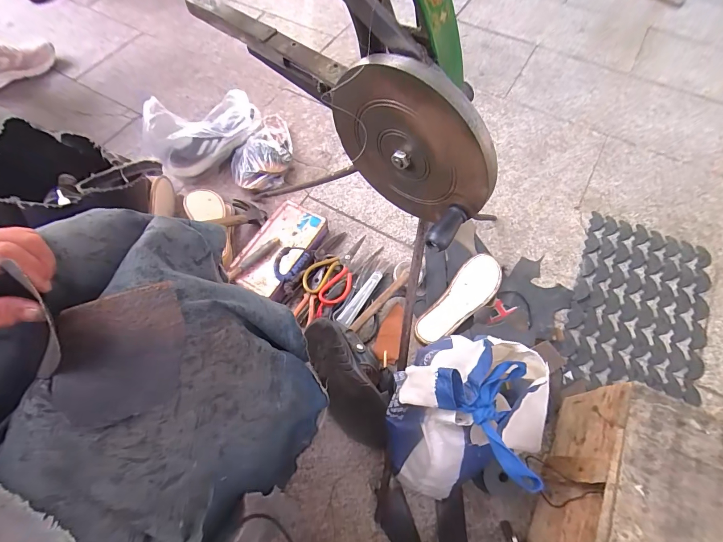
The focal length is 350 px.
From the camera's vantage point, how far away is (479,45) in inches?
41.98

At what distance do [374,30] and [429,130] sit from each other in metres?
0.079

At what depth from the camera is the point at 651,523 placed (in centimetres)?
36.7

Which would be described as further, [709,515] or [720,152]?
[720,152]

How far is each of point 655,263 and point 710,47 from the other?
30.99 inches

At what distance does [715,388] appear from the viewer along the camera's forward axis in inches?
24.14

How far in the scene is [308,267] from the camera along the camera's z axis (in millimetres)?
741

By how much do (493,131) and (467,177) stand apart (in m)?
0.750

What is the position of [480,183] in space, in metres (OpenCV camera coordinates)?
(0.096, -0.070, 0.278)

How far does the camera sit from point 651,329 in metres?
0.671

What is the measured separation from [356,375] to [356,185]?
48.9 cm

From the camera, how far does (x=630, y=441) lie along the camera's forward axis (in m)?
0.401

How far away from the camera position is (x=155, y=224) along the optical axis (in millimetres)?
336

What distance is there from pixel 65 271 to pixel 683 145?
4.173 feet

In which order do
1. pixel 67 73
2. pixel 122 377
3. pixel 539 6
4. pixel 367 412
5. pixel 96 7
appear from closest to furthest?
pixel 122 377 → pixel 367 412 → pixel 539 6 → pixel 67 73 → pixel 96 7

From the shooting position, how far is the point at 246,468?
45.8cm

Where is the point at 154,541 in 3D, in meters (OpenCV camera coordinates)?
(-0.163, 0.213, 0.272)

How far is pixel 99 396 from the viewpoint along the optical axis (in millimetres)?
254

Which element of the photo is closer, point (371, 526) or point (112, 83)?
point (371, 526)

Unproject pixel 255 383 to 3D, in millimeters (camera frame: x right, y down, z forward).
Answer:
(-115, 122, 376)

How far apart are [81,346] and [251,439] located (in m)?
0.222

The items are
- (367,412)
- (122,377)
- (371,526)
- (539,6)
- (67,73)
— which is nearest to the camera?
(122,377)

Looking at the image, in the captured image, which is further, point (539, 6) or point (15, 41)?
point (15, 41)
